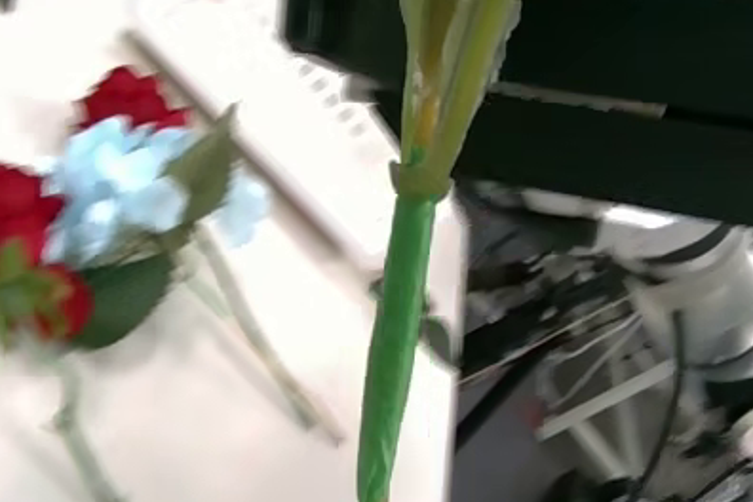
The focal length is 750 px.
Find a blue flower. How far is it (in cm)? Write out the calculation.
Position in the image: (107, 183)
Endpoints: (45, 184), (185, 201)
Span in the image = √((185 - 45)² + (201 - 184)²) = 141 px
Physical span ≈ 7.9 cm
Depth = focal length × physical span / span in the image = 750 × 7.9 / 141 = 42.0 cm
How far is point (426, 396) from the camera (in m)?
0.79
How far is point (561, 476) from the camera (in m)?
2.87
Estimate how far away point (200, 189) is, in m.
0.49
